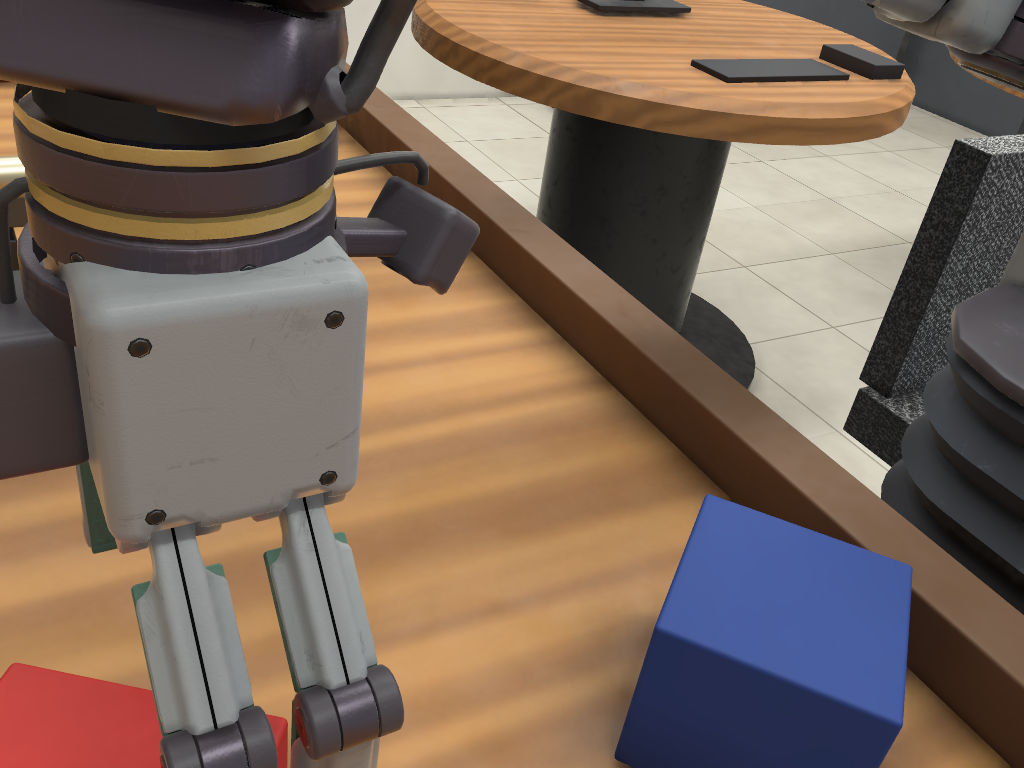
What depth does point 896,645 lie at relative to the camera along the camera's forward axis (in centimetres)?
35.4

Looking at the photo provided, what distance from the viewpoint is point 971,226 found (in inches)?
51.11

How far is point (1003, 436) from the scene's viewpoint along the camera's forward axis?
1.758 ft

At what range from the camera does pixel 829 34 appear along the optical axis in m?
2.25

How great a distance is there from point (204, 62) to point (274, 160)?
0.02 meters

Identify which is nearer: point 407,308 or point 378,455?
point 378,455

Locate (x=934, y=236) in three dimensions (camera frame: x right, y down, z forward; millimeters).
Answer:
(594, -207, 1324)

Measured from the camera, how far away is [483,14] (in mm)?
1919

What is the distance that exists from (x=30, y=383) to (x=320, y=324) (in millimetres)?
62

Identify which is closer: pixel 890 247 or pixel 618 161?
pixel 618 161

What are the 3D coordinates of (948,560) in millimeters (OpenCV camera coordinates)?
(215, 87, 463)

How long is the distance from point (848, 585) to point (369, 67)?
29.1 centimetres

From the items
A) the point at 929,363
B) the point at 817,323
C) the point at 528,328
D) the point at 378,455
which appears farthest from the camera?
the point at 817,323

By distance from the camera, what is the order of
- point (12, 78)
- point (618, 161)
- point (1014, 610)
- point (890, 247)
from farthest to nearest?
point (890, 247), point (618, 161), point (1014, 610), point (12, 78)

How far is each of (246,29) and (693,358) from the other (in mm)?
463

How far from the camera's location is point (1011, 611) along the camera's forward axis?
438 mm

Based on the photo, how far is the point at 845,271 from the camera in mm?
3123

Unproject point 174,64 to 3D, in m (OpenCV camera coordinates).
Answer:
(-0.059, -0.056, 0.165)

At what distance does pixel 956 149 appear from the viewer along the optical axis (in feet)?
4.18

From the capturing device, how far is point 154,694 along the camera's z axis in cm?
20.6

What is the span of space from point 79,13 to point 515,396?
17.75 inches

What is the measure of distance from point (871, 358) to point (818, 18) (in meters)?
3.62

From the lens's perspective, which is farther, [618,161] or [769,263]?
[769,263]
